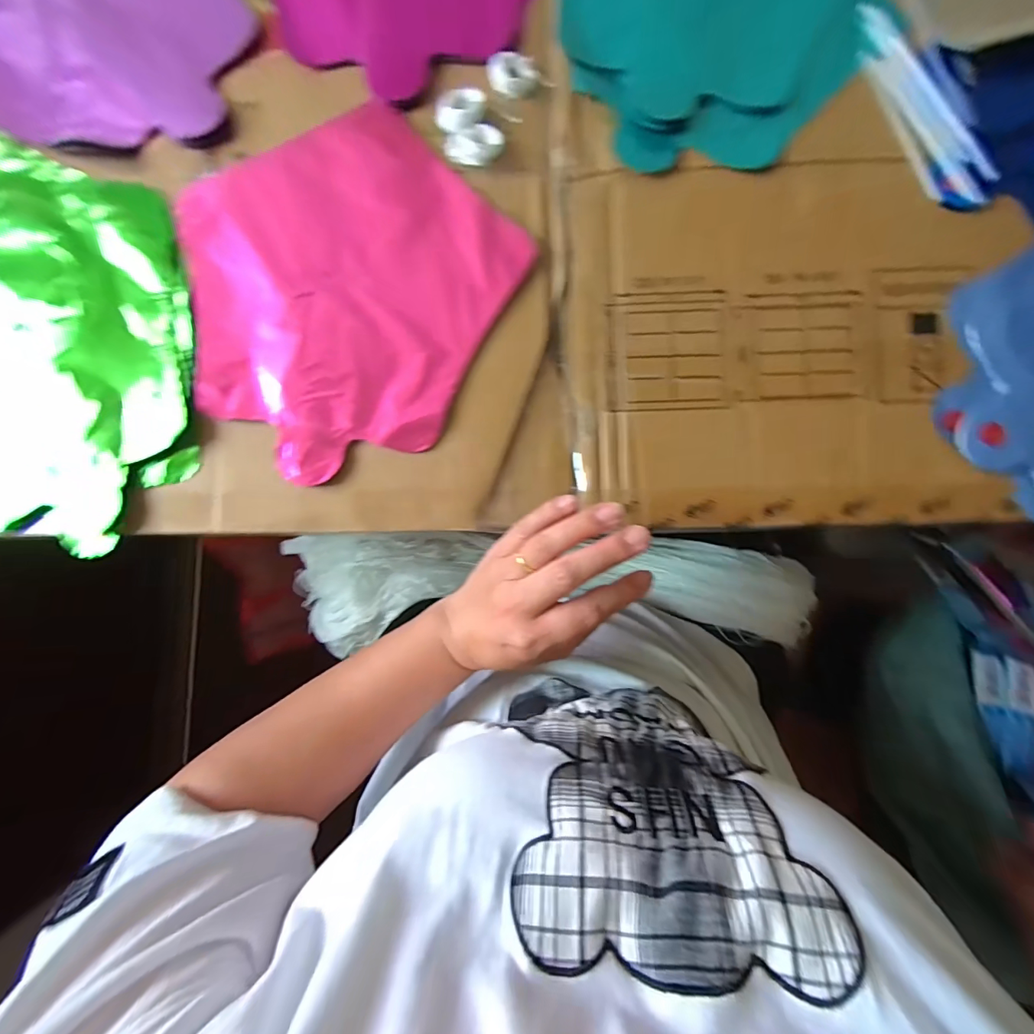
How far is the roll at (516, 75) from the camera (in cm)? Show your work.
Edge pixels: (486, 74), (540, 74)
Real span ≈ 3.8 cm
Apparent span = 540 − 486 = 54 px
Focal length ≈ 450 px
Depth = focal length × real span / apparent span = 450 × 3.8 / 54 = 31.7 cm
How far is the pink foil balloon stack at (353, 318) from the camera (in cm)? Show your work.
Edge pixels: (332, 119), (330, 480)
Real span ≈ 25.0 cm
Apparent span = √((332 − 330)² + (480 − 119)²) = 361 px
Depth = focal length × real span / apparent span = 450 × 25.0 / 361 = 31.2 cm
